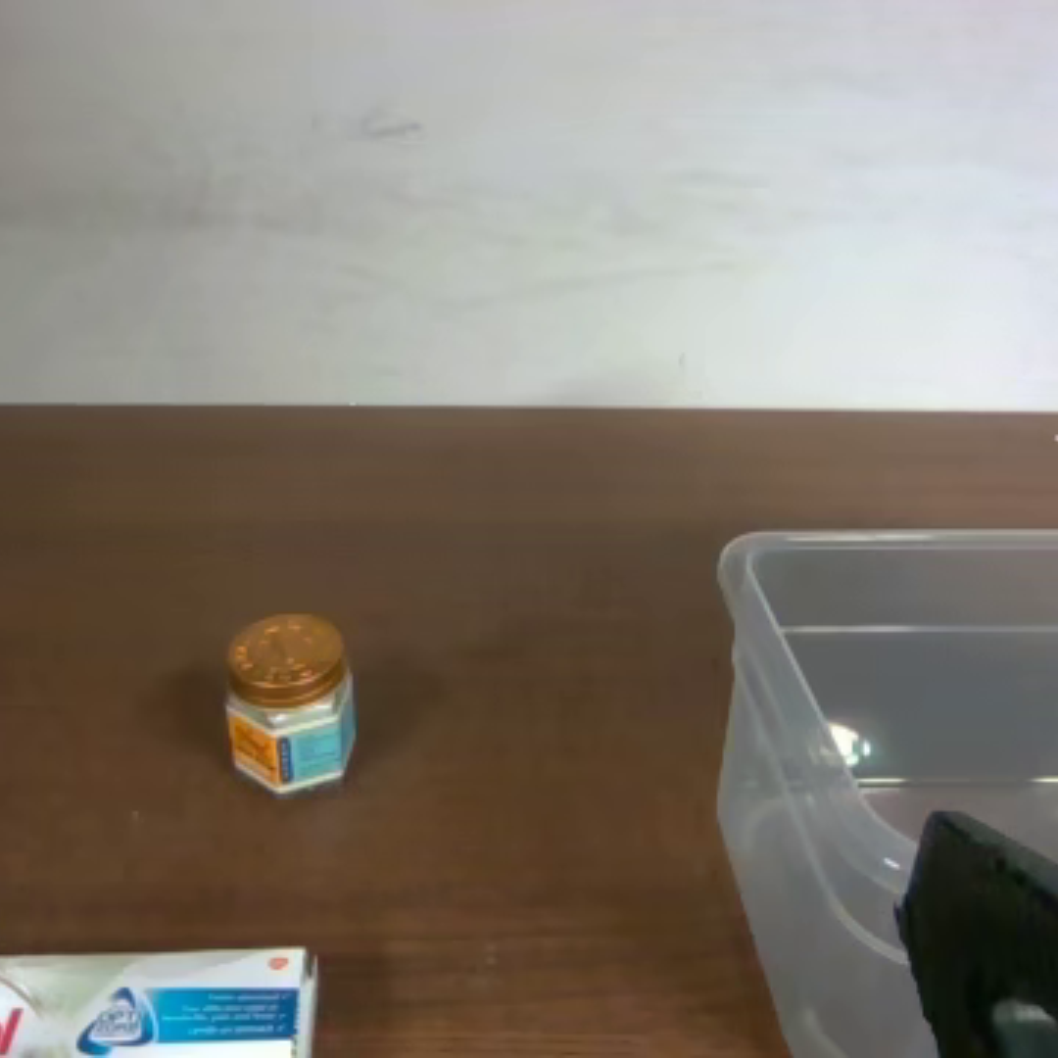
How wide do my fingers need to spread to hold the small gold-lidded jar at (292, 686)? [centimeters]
Roughly 4 cm.
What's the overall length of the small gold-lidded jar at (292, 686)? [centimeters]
Roughly 6 cm.
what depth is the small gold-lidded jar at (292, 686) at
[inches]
Roughly 13 in.
